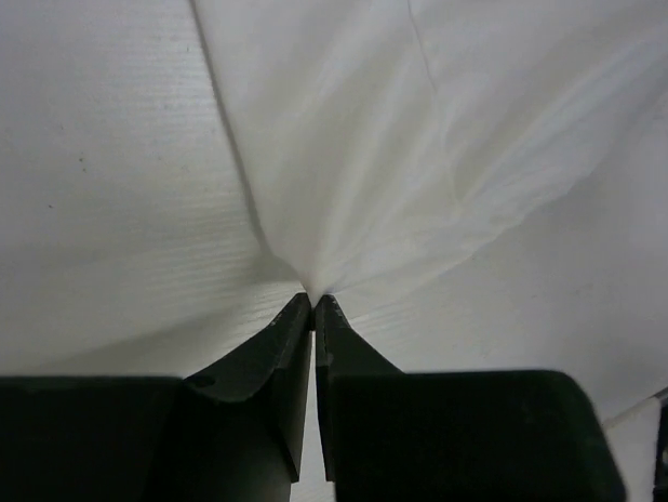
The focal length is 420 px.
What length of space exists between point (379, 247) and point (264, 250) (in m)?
0.05

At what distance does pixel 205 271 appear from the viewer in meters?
0.16

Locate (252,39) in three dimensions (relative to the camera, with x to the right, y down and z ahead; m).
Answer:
(-0.030, -0.077, 0.153)

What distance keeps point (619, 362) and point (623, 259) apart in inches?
3.25

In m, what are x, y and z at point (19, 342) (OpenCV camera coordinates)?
(-0.103, 0.030, 0.135)

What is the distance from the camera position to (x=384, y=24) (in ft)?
0.58

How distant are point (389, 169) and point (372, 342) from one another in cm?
8.2

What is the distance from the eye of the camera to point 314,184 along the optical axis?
172 millimetres

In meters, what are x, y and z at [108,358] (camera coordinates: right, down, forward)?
(-0.081, 0.039, 0.149)

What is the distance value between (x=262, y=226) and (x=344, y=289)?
0.05 m

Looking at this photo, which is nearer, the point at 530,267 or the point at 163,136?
the point at 163,136

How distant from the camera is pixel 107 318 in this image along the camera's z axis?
0.15 metres

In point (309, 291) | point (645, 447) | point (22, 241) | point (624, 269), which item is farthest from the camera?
point (645, 447)

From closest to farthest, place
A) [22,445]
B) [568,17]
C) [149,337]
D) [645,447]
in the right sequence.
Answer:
1. [22,445]
2. [149,337]
3. [568,17]
4. [645,447]

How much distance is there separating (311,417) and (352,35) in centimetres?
16.6

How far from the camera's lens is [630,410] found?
1.103 feet

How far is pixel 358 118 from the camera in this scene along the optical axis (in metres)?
0.18

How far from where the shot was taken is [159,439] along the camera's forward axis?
0.108ft

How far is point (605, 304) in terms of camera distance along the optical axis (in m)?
0.30

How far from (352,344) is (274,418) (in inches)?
1.18

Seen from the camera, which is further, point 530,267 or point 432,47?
point 530,267

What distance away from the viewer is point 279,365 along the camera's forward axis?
0.09 m

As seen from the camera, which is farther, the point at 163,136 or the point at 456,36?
the point at 456,36
